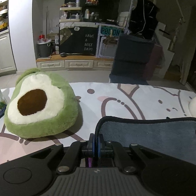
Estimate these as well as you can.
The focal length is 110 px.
Input: Of the towel located at (149, 135) and the patterned table located at (112, 93), which lies nearer to the camera?
Output: towel
Input: Depth-wise, pixel (108, 57) or the green avocado plush located at (41, 105): which comes first?
Output: green avocado plush located at (41, 105)
Input: Where along the depth axis is pixel (157, 163), counting from the camera? In centimetres, please.
Output: 5.7
Input: Let me know how far beyond pixel (121, 91) pixel (130, 52) sits along the viewing direction. In centimetres, please.
Output: 54.5
Input: What distance is pixel (26, 57) from the camera at? In centimetres, please.
Output: 152.0
Input: Say how far the patterned table located at (112, 93) is from the towel located at (149, 135). In centimetres, please.
Output: 19.4
